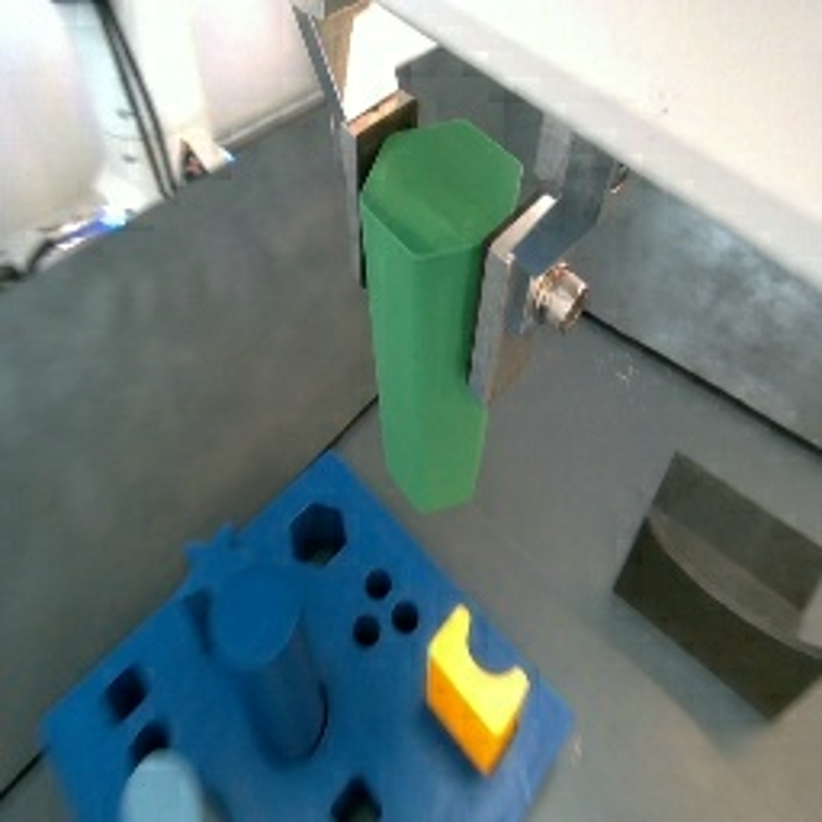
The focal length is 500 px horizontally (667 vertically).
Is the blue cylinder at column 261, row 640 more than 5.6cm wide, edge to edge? no
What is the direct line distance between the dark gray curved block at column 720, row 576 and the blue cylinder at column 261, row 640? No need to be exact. It comes to 36cm.
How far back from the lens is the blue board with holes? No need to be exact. About 34cm.
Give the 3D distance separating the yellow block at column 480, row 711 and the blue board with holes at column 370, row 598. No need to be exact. Just about 11cm.
